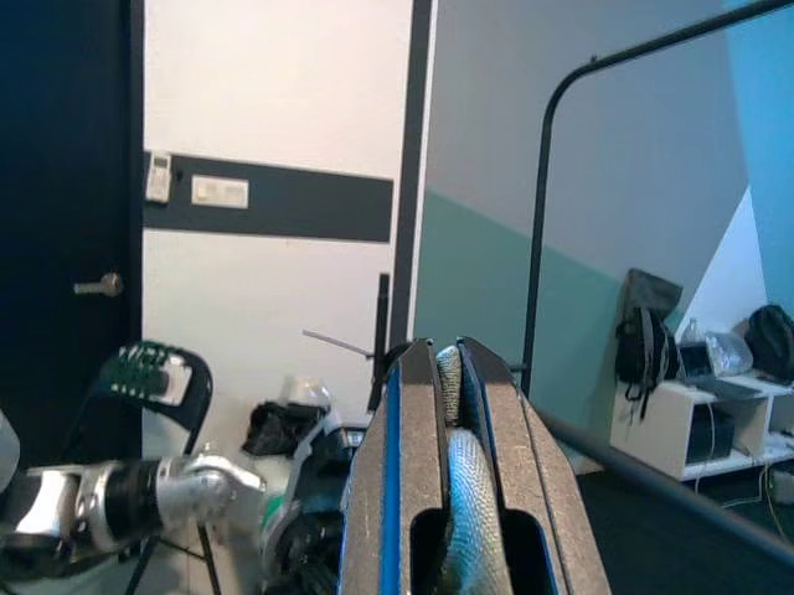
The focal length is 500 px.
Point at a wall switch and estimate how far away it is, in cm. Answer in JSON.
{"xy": [211, 191], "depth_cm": 141.1}
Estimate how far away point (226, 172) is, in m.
1.417
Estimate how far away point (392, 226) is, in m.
1.633
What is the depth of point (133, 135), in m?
1.319
